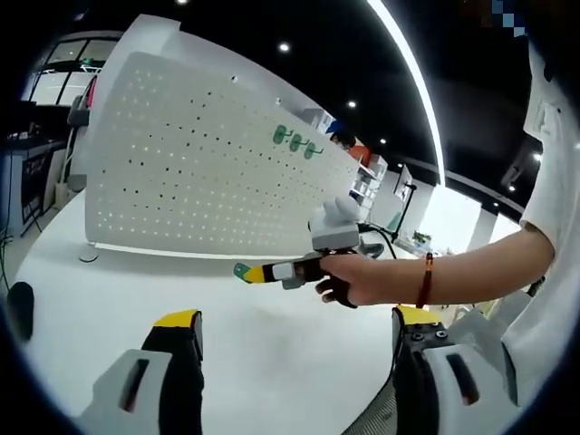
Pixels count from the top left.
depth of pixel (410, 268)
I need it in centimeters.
Maybe 19.5 centimeters.
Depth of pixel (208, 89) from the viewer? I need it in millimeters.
The camera is 261 millimeters from pixel (208, 89).
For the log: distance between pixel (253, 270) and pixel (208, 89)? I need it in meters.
I get 0.327 meters.
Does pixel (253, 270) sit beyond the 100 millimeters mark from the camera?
yep
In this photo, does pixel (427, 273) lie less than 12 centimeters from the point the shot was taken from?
nope
